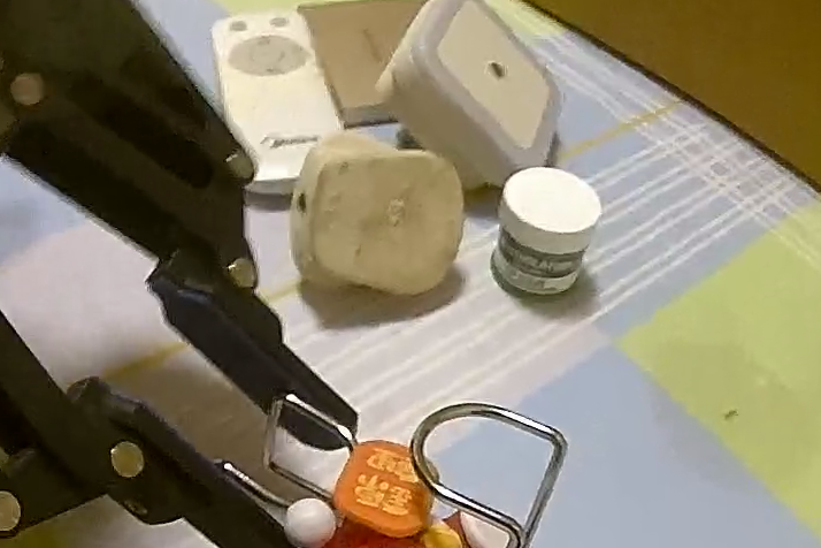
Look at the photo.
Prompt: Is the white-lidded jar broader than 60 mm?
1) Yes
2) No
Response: 2

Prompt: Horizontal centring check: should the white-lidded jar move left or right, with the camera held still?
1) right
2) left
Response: 2

